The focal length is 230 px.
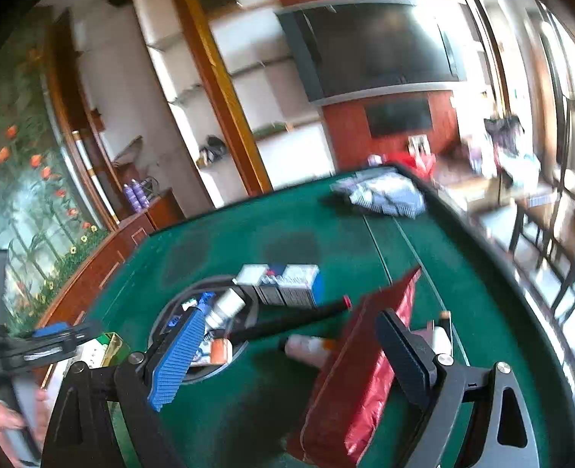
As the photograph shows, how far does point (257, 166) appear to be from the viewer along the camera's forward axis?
153.0 centimetres

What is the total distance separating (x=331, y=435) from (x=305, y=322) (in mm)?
145

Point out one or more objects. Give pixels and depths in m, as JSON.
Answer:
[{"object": "red packet", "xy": [369, 363], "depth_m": 0.134}]

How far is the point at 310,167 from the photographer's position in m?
1.597

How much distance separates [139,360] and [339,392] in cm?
13.0

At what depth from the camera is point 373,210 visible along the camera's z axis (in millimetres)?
403

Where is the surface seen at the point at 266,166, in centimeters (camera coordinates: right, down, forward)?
(-14.9, -47.1, 159.0)

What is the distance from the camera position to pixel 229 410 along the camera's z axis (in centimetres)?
18.0

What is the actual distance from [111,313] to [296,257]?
437 millimetres

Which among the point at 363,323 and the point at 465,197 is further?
the point at 465,197

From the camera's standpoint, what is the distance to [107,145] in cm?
145.1

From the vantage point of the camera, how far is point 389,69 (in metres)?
1.109

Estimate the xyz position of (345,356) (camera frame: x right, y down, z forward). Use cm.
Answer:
(4.6, 9.6, 16.3)

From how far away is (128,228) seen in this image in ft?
4.219

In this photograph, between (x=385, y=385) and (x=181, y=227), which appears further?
(x=181, y=227)

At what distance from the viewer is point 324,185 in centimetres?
56.9

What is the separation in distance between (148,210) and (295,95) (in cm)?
124.8

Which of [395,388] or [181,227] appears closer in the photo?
[395,388]
